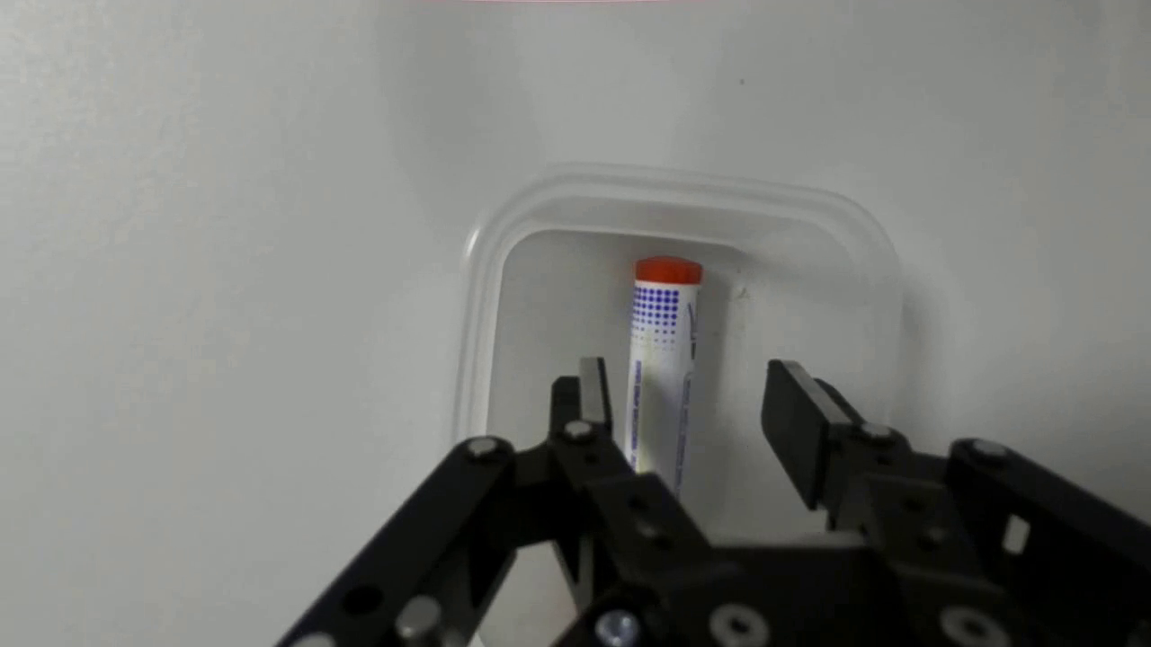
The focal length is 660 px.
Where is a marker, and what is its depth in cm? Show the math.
Pixel: (664, 358)
Edge pixels: (629, 373), (691, 377)
Size in the image = √((691 - 629)² + (377 - 373)²) = 62 px
Physical size ≈ 1.9 cm
Depth = focal length × physical size / size in the image = 660 × 1.9 / 62 = 20.2 cm
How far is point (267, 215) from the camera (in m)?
0.178
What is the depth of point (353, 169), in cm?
18.2
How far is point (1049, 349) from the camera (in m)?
0.243
